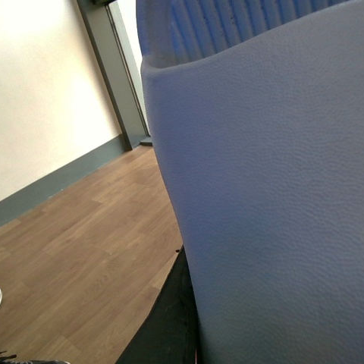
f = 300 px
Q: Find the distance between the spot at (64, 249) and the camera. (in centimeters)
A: It's about 125.3cm away.
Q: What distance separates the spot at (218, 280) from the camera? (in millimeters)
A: Around 68mm.
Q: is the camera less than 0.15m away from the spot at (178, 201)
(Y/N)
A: Y.
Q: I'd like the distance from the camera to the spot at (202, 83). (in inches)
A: Estimated at 2.6in.
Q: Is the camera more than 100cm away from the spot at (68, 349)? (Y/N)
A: N.
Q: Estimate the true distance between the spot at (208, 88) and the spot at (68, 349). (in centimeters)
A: Approximately 93.3cm.
